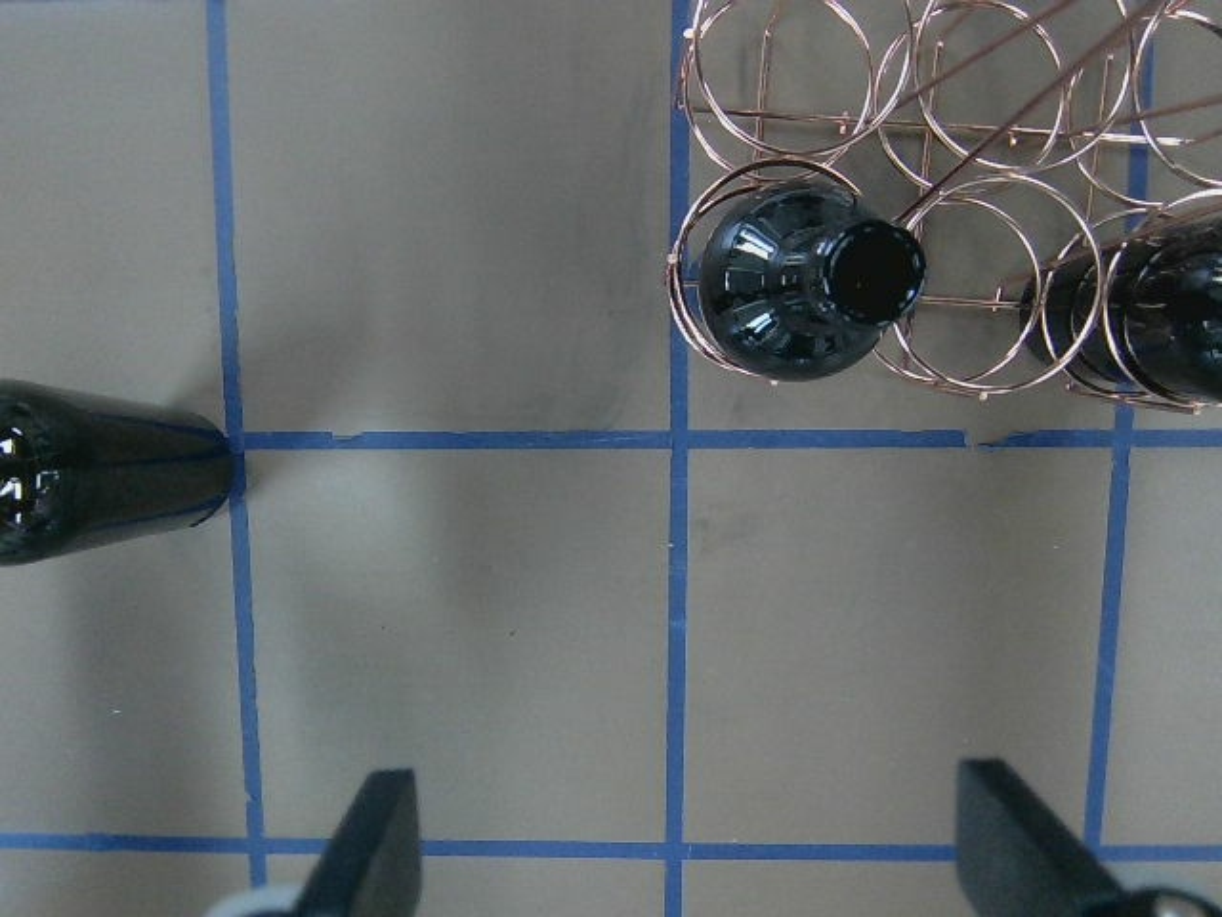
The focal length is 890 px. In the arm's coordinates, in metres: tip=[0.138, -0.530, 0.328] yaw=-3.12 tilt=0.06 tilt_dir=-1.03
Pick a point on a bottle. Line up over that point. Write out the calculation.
Bottle: pixel (808, 276)
Going straight down, the gripper lands at: (656, 525)
Offset right in the image: about 0.040 m
Offset up in the image: about 0.100 m
Image right, in the arm's axes = (cos(yaw), sin(yaw)) = (cos(-3.12), sin(-3.12)) = (-1.000, -0.022)
Image up, in the arm's axes = (-sin(yaw), cos(yaw)) = (0.022, -1.000)
Move = offset right * image right + offset up * image up = 0.040 * (-1.000, -0.022) + 0.100 * (0.022, -1.000) = (-0.038, -0.101) m
New position = tip + move = (0.138, -0.530) + (-0.038, -0.101) = (0.100, -0.631) m
Distance to move = sqrt((-0.038)^2 + (-0.101)^2) = 0.108 m
Lined up to begin with (within 0.02 m)? 0.108 >= 0.02, so no
